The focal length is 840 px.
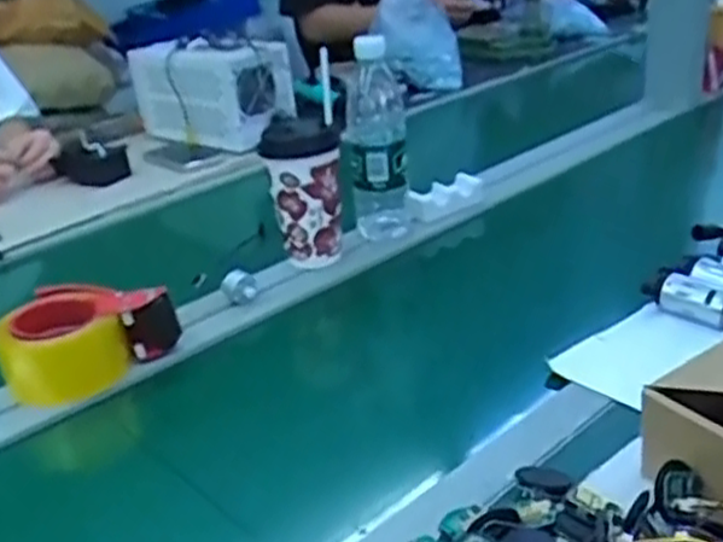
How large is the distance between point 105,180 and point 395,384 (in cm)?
57.2

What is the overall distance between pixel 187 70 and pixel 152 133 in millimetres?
180

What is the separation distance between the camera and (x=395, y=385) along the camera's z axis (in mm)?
1044

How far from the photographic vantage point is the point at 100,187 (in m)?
1.271

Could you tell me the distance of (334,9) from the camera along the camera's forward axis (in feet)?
6.617

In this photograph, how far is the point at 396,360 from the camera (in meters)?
1.033

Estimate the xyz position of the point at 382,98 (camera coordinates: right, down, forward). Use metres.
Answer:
(0.023, -0.192, 0.931)

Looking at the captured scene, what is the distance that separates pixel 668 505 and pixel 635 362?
0.311 metres

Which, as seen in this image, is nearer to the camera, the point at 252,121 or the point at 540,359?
the point at 540,359

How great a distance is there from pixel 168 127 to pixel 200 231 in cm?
18.3

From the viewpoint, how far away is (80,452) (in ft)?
2.622

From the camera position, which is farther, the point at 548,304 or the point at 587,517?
the point at 548,304

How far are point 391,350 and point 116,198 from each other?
0.503 m

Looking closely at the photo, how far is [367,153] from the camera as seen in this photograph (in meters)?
0.930

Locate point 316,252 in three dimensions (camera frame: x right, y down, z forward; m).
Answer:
(-0.049, -0.020, 0.919)

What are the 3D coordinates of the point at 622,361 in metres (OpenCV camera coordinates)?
(0.243, 0.085, 0.781)

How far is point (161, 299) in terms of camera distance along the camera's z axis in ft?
2.512

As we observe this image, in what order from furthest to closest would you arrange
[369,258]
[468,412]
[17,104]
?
[17,104] → [468,412] → [369,258]

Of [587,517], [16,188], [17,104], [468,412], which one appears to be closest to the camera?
[587,517]

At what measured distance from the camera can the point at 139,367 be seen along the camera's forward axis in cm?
77.2

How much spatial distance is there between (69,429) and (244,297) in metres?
0.209

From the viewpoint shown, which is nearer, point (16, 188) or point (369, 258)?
point (369, 258)

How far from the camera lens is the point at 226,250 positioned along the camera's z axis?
1.376m
